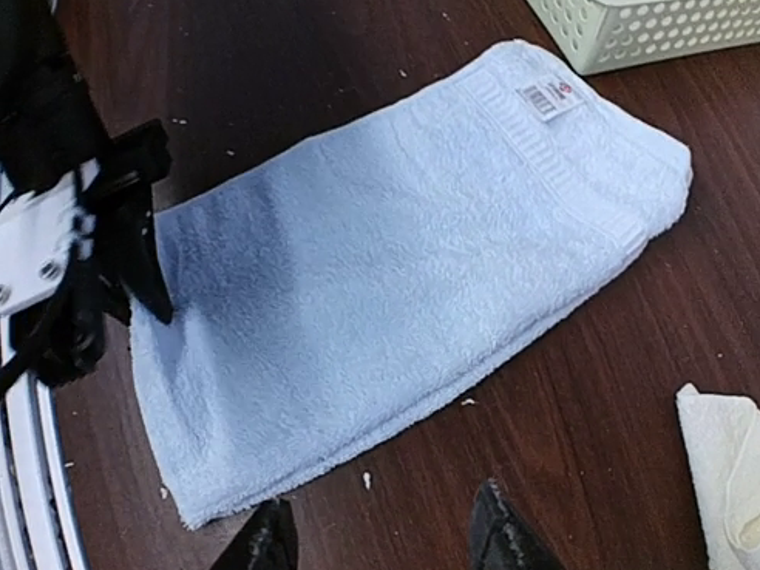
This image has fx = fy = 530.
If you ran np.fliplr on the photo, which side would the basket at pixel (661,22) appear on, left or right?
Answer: left
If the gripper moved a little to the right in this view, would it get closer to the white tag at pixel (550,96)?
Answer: yes
